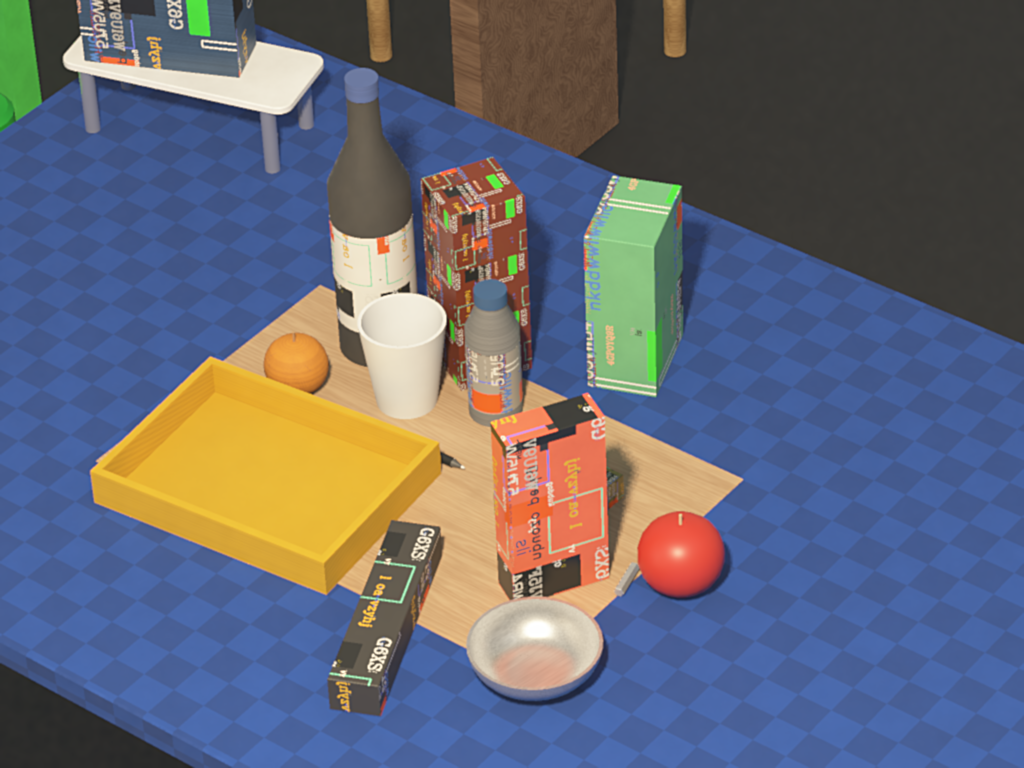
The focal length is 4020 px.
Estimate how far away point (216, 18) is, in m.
3.918
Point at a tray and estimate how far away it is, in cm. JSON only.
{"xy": [267, 474], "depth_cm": 361.3}
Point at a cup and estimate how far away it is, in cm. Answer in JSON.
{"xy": [403, 352], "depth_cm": 360.8}
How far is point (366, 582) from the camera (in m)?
3.447
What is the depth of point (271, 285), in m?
3.834
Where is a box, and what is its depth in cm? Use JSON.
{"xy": [474, 251], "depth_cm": 360.8}
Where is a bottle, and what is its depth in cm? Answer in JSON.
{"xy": [368, 215], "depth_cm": 361.9}
